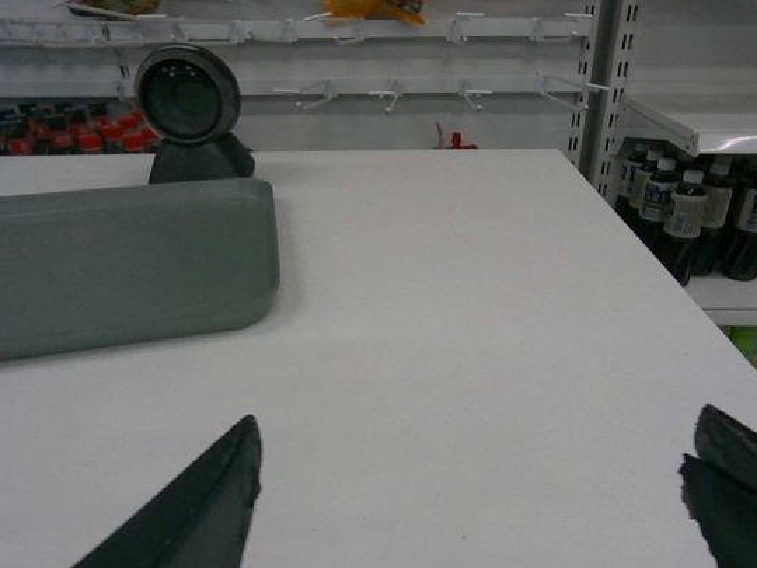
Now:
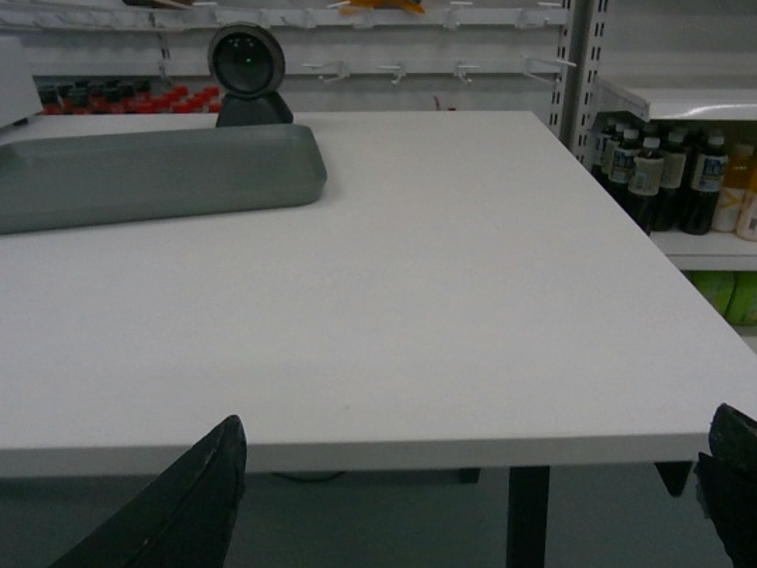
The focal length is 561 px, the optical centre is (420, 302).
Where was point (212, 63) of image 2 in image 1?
[140, 99]
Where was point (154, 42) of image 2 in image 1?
[111, 58]
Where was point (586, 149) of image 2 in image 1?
[610, 178]
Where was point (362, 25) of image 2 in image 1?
[351, 39]
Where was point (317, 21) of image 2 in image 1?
[299, 34]
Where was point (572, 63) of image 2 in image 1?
[597, 83]
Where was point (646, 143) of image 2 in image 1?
[687, 177]
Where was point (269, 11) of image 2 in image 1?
[243, 23]
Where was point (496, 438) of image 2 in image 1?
out of view
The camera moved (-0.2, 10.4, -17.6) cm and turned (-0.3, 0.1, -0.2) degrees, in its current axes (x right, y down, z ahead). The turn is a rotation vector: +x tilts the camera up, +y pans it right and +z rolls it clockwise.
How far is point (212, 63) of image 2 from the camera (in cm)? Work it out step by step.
Same point in image 1: (140, 99)
Lens distortion: small
Without the rotation = (140, 99) rotated by (0.3, -0.1, 0.2) degrees = (139, 95)
Shift in x = 139 - 212 = -73 px
Pixels from centre = 139 - 420 = -281 px
Depth = (focal length × move right - pixels from centre × move ahead) / shift = (561 × (-0.2) - (-281) × (-17.6)) / (-73) = (-112.2 - 4945.6) / (-73) = -5057.8 / (-73) = 69.3 cm
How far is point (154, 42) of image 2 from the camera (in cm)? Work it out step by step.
Same point in image 1: (111, 58)
Lens distortion: small
Without the rotation = (111, 58) rotated by (0.3, -0.1, 0.2) degrees = (110, 53)
Shift in x = 110 - 154 = -44 px
Pixels from centre = 110 - 420 = -310 px
Depth = (focal length × move right - pixels from centre × move ahead) / shift = (561 × (-0.2) - (-310) × (-17.6)) / (-44) = (-112.2 - 5456) / (-44) = -5568.2 / (-44) = 126.5 cm
